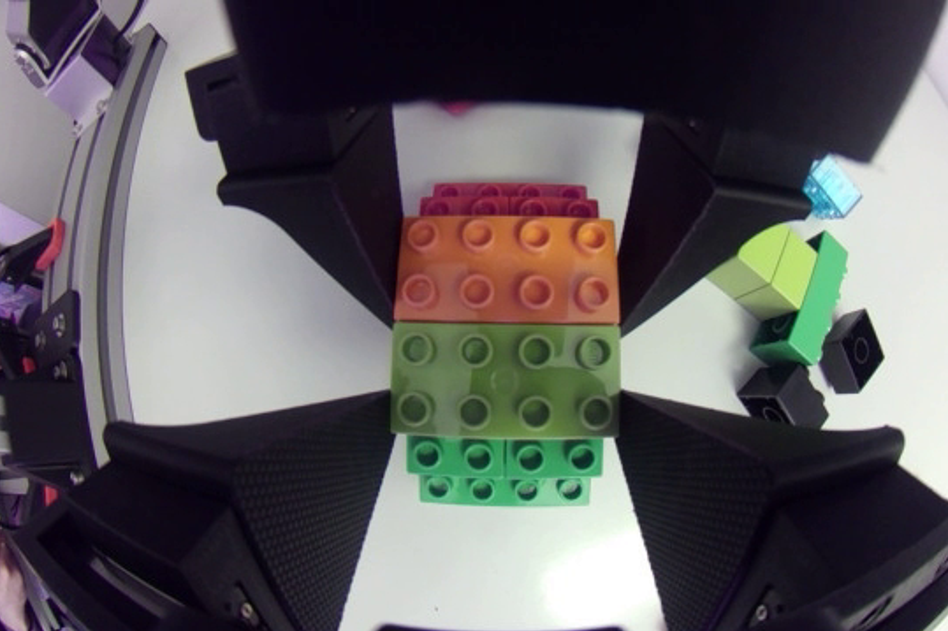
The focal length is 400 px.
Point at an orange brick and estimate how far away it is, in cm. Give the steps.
Position in the image: (500, 269)
Edges: (400, 267), (617, 271)
Span in the image = sqrt((617 - 400)**2 + (271 - 267)**2) = 217 px
True span ~ 6.9 cm
Depth = focal length * true span / span in the image = 400 * 6.9 / 217 = 12.7 cm
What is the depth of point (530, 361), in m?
0.117
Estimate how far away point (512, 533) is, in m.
0.146
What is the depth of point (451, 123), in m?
0.186
